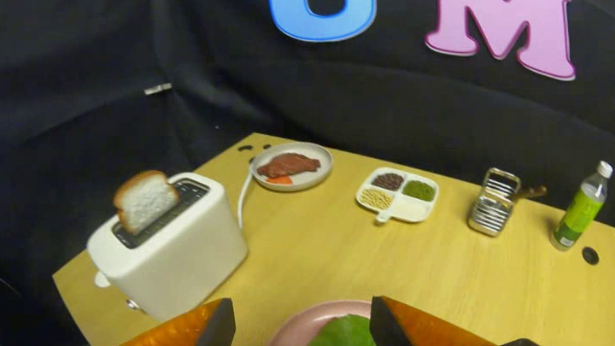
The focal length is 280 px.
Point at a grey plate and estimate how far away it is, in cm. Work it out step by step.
Pixel: (322, 159)
Endpoints: (249, 167), (331, 167)
Size in the image = 331 - 249 = 82 px
Physical size ≈ 20.5 cm
Depth = focal length × physical size / size in the image = 280 × 20.5 / 82 = 70.0 cm
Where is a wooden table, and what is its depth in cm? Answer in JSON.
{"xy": [518, 285], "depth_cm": 34.5}
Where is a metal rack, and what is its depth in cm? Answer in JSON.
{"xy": [494, 203], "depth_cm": 44.1}
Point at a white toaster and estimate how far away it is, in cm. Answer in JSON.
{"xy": [182, 255], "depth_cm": 33.3}
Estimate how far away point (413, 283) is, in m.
0.400
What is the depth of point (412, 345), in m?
0.091
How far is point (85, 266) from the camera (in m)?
0.471
